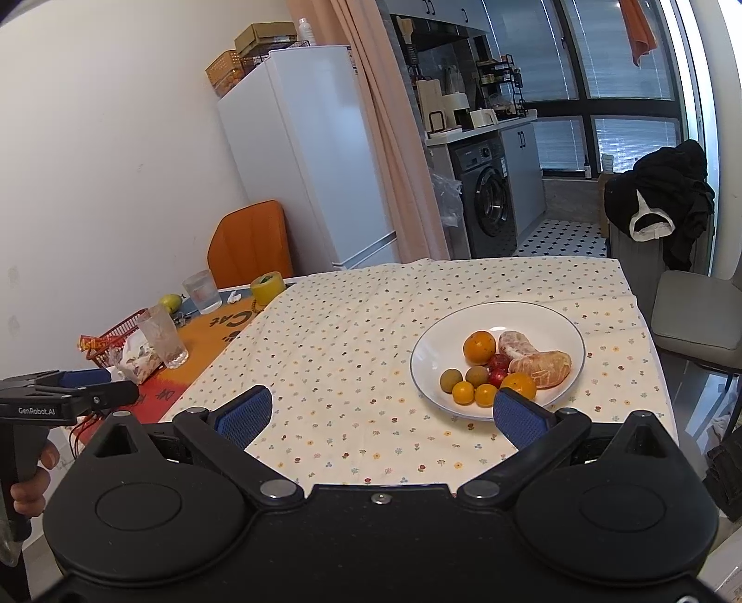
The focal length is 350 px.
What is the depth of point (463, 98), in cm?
197.9
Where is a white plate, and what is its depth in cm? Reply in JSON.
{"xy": [439, 350], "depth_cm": 43.4}
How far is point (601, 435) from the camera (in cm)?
7.4
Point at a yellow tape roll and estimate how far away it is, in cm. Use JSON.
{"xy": [266, 285], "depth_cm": 75.7}
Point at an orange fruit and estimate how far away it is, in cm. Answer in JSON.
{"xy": [480, 346], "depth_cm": 39.6}
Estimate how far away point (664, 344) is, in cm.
72.2
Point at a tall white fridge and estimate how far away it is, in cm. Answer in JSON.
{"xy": [295, 118], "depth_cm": 103.6}
